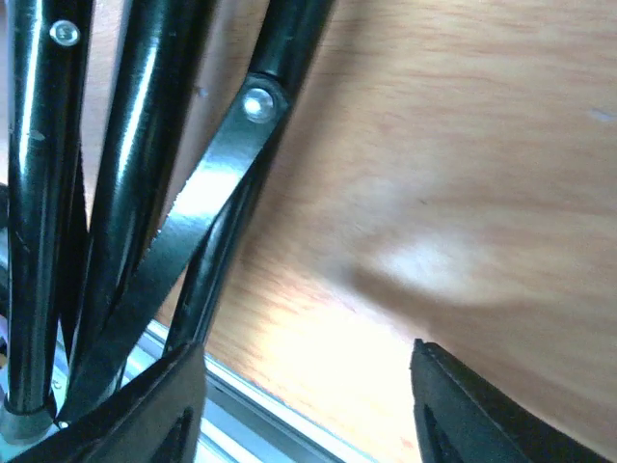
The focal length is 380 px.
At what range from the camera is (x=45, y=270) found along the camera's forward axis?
0.319 ft

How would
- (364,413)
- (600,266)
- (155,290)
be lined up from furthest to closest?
(364,413), (155,290), (600,266)

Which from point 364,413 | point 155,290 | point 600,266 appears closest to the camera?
point 600,266

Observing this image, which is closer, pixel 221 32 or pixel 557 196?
pixel 557 196

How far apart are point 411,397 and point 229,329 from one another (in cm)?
7.8

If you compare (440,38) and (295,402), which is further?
(295,402)

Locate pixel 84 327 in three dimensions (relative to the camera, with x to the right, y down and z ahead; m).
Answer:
(-0.066, 0.029, 0.111)

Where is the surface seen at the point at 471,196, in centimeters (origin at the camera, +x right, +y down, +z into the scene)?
(3.8, -0.8, 8.7)

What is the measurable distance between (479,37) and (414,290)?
0.203ft

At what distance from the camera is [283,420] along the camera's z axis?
16.2 centimetres

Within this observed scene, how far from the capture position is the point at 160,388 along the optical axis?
69mm

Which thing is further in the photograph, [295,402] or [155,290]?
[295,402]

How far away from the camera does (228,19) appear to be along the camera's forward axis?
0.384 ft

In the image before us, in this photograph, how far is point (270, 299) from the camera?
13.8cm

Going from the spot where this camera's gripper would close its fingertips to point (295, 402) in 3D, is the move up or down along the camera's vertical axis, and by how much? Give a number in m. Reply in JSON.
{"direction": "down", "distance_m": 0.032}

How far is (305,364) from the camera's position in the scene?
13.5 cm

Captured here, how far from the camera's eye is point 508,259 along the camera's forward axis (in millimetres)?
86

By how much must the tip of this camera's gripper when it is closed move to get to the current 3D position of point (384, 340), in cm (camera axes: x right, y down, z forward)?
(2.3, -0.1, 1.7)

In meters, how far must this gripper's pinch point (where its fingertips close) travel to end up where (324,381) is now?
0.041

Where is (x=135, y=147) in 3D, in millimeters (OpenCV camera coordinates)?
(-38, -18, 85)

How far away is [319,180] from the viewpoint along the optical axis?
0.112m

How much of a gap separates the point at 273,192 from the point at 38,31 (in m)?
0.071

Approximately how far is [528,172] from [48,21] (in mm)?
99

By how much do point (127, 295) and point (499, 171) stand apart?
0.316 feet

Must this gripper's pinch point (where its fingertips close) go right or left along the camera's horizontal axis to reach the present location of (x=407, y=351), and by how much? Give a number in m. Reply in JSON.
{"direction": "right", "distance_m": 0.028}

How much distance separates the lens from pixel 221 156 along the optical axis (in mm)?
83

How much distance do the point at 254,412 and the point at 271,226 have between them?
9.6cm
